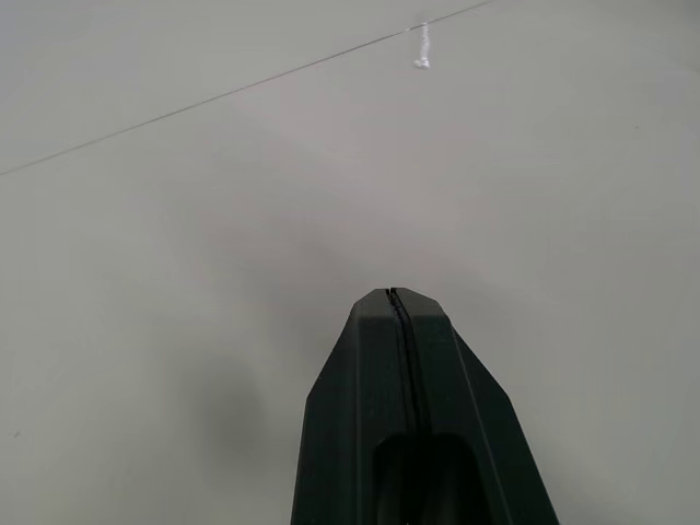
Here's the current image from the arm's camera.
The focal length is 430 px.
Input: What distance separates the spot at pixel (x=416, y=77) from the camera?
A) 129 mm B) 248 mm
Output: B)
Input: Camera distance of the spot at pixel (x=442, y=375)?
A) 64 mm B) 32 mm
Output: A)
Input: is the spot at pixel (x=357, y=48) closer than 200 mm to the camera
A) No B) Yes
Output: A)
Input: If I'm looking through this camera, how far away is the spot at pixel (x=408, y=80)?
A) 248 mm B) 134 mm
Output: A)
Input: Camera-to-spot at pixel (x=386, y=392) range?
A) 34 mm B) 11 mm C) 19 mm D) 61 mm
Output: D)
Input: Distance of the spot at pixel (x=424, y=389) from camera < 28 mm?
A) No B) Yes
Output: A)
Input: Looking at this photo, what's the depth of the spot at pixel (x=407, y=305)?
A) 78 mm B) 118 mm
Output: A)
